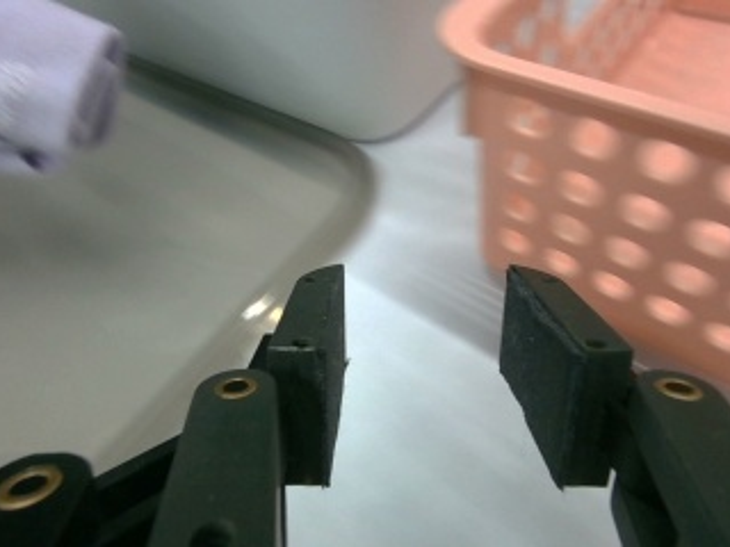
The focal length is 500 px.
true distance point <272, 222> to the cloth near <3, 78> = 9 cm.
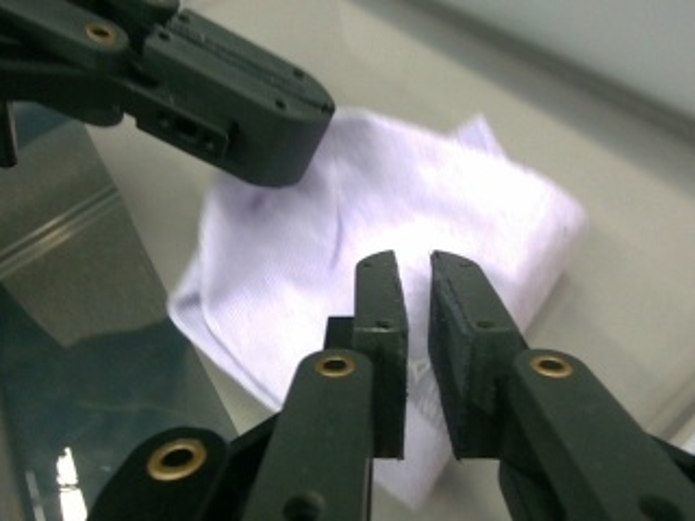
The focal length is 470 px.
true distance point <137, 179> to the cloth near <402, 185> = 14 cm.
